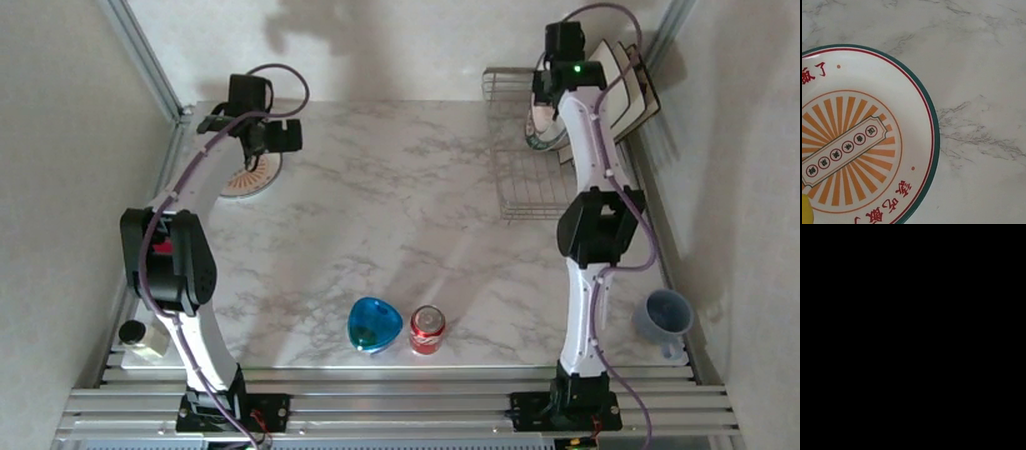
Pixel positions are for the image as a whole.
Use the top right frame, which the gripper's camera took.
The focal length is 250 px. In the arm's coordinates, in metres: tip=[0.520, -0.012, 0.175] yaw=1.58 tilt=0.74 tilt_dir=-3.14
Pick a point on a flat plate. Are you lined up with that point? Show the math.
Flat plate: pixel (837, 148)
Spot straight below the gripper: (937, 196)
Gap right in the image ≈ -0.102 m
Gap up in the image ≈ 0.046 m
Image right, in the arm's axes = (cos(yaw), sin(yaw)) = (cos(1.58), sin(1.58)) = (-0.009, 1.000)
Image up, in the arm's axes = (-sin(yaw), cos(yaw)) = (-1.000, -0.009)
Move = gap right * image right + gap up * image up = -0.102 * (-0.009, 1.000) + 0.046 * (-1.000, -0.009) = (-0.045, -0.102) m
New position = tip + move = (0.520, -0.012) + (-0.045, -0.102) = (0.475, -0.114) m
Distance to move = sqrt((-0.045)^2 + (-0.102)^2) = 0.111 m
Lined up (within 0.02 m)? 0.111 >= 0.02, so no
